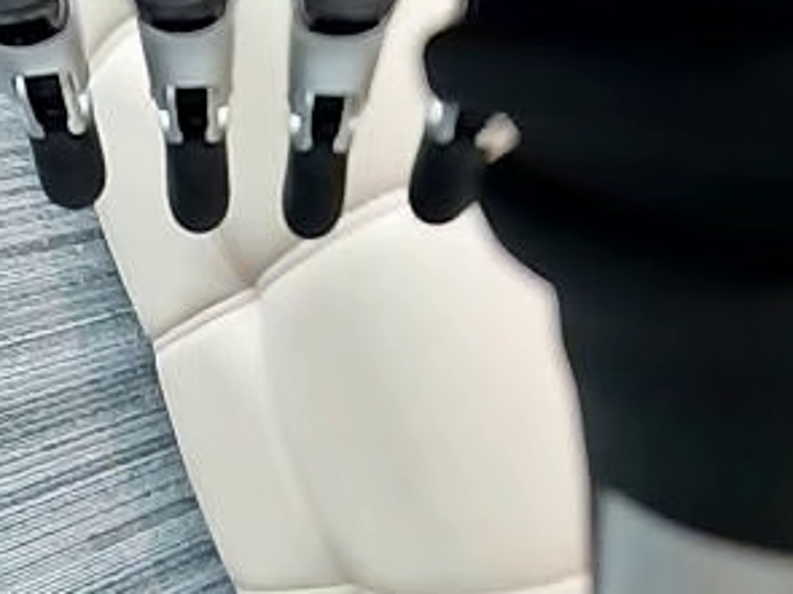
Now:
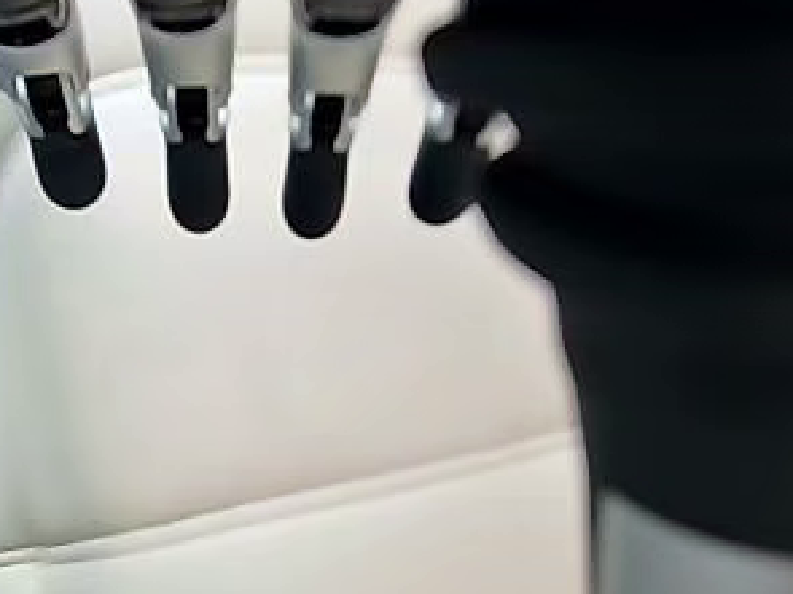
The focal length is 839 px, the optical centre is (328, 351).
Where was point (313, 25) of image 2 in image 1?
on the gripper
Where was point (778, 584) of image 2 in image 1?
on the gripper
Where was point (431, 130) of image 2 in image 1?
on the gripper
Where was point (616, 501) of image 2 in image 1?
on the gripper
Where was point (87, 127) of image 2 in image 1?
on the gripper
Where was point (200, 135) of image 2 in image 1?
on the gripper
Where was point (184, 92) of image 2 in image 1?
on the gripper
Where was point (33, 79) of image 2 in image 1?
on the gripper
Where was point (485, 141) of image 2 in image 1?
on the gripper
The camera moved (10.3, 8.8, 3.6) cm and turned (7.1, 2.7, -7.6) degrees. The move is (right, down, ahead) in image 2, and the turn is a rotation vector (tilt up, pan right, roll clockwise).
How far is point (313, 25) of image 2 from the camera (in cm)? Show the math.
Same point in image 1: it moves with the camera, so can't triangulate
Depth ≈ 12.6 cm
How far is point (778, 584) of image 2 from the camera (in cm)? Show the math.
Same point in image 1: it moves with the camera, so can't triangulate
Depth ≈ 6.5 cm
